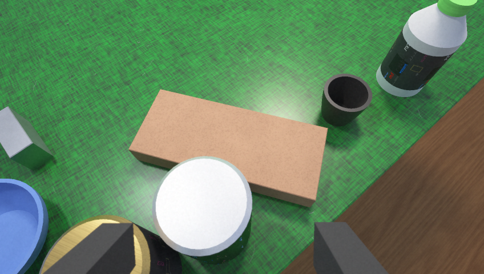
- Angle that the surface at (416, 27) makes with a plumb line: 35 deg
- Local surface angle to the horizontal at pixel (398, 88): 89 deg
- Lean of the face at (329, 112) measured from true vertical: 10 deg
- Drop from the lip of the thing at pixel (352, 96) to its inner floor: 4 centimeters
